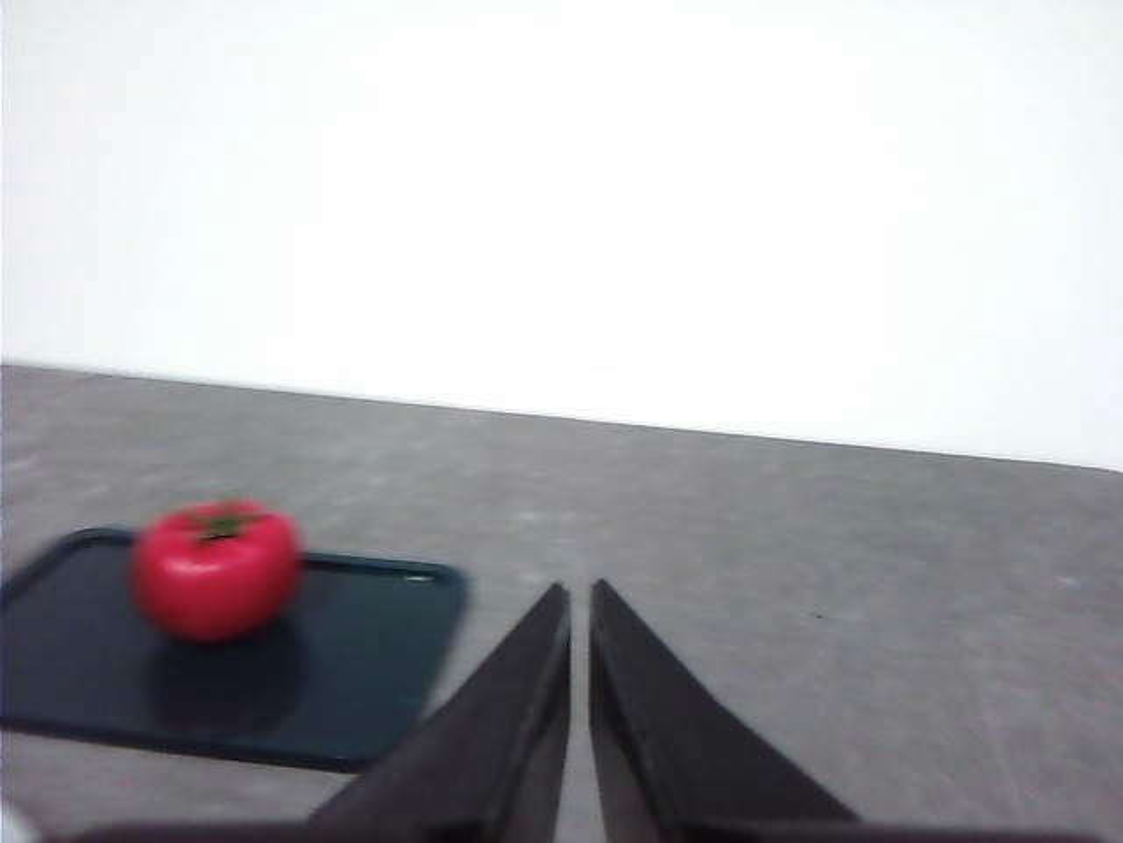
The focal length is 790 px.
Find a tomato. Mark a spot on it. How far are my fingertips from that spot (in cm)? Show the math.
Where the fingertips would meet: pixel (581, 609), depth ≈ 12.3 cm
Tomato: pixel (216, 566), depth ≈ 40.7 cm
Ahead = object depth − fingertip depth = 40.7 − 12.3 = 28.4 cm
Right of the fingertips ≈ -18.5 cm
Down from the fingertips ≈ 4.6 cm
Total distance = √(ahead² + right² + down²) = √(28.4² + (-18.5)² + 4.6²) = 34.2 cm
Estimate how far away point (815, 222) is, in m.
0.687
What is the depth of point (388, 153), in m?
0.688
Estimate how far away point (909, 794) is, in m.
0.382
